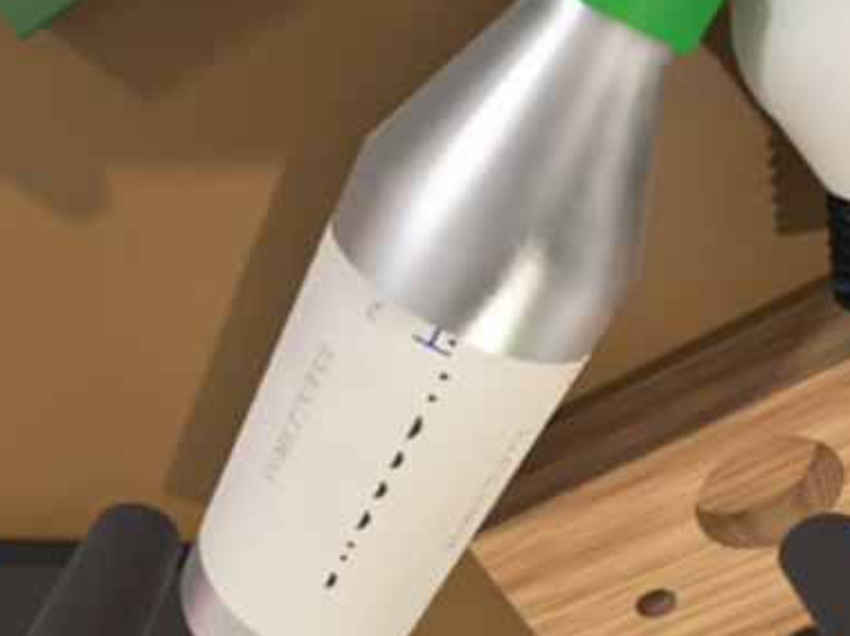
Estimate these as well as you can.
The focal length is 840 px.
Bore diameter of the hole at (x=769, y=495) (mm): 35
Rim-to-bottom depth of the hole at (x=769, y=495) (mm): 12
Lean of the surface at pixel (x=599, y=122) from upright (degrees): 65
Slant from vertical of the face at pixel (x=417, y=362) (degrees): 71
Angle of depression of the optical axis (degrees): 61
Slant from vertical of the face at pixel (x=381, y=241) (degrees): 38
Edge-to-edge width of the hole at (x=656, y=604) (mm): 11
